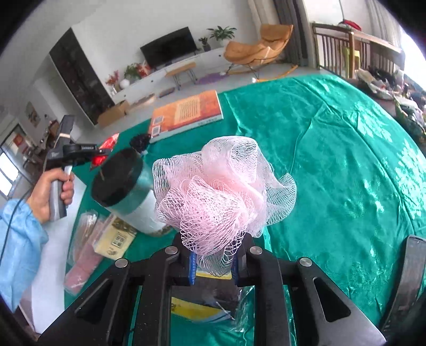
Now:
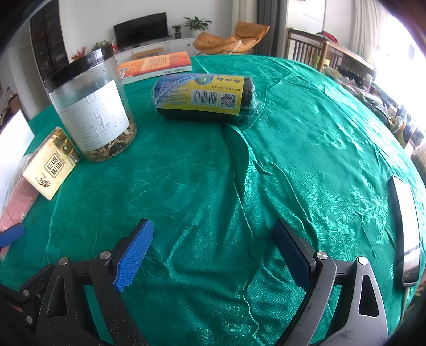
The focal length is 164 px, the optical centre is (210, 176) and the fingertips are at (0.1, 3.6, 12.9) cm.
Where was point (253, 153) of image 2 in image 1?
[270, 240]
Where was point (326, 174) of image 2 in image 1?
[332, 255]
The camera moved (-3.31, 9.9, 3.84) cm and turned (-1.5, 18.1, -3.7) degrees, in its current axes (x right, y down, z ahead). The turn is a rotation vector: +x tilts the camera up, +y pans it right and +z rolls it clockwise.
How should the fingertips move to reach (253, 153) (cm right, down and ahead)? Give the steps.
Match in image 1: (270, 240)
Lens distortion: too large to triangulate
Estimated depth ≈ 15.8 cm
Right of the camera ≈ 4.3 cm
Down from the camera ≈ -2.3 cm
From the fingertips = (right, down, depth) − fingertips = (4.3, -2.3, 15.8) − (0.1, 3.6, 12.9) = (4.2, -5.9, 2.9) cm
Would closing now pinch that exact spot? no
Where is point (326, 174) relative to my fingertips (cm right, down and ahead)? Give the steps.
Match in image 1: (332, 255)
Lens distortion: too large to triangulate
Estimated depth ≈ 14.1 cm
Right of the camera ≈ 12.1 cm
Down from the camera ≈ -0.2 cm
From the fingertips = (right, down, depth) − fingertips = (12.1, -0.2, 14.1) − (0.1, 3.6, 12.9) = (12.0, -3.8, 1.2) cm
Would closing now pinch that exact spot? no
